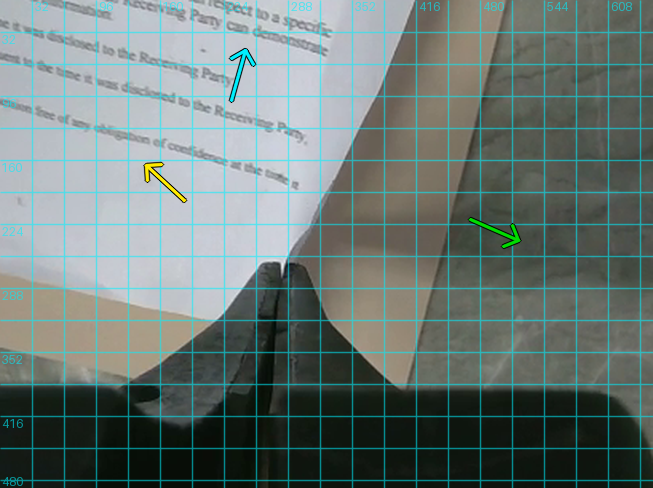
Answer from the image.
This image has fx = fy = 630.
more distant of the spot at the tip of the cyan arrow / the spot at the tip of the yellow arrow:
spot at the tip of the yellow arrow
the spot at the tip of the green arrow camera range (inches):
6.2
